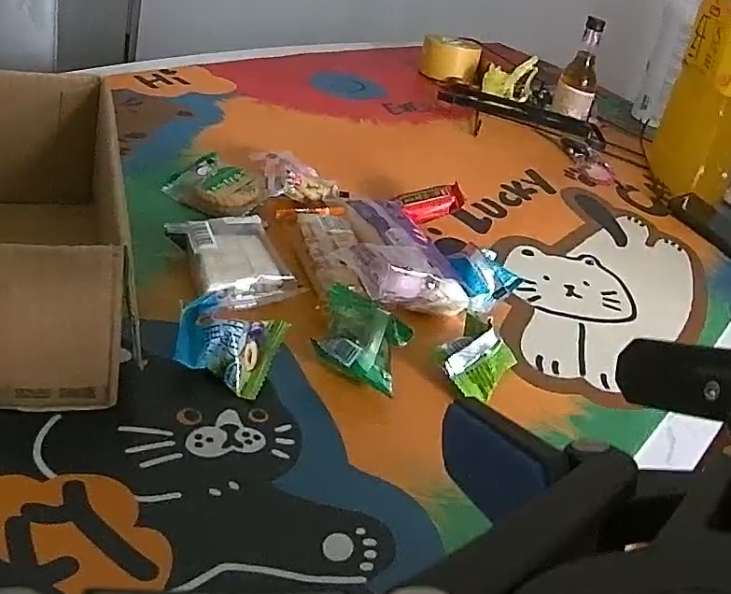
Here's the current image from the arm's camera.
Prompt: Guess how far the spot at column 389, row 479 is from the lens. Round it.
Response: 0.34 m.

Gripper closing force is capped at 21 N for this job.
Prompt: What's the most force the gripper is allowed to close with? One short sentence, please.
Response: The gripper may close with at most 21 N of force.

Prompt: The cartoon cat mat near column 569, row 293 — depth? Round it.
Response: 0.52 m.

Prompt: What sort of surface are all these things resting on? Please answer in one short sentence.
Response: They are on a table with a brightly coloured, cartoon-decorated top.

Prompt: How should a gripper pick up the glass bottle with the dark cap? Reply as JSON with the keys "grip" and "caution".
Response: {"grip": "close gently around the body and keep it upright", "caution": "it may be breakable and slippery, so avoid squeezing hard or knocking it over"}

Prompt: please estimate depth for the spot at column 297, row 223
Round it.
Response: 0.47 m.

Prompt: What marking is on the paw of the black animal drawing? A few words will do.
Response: Pale paw-pad spots

Prompt: Estimate the camera's range to the table near column 690, row 441. Round it.
Response: 0.41 m.

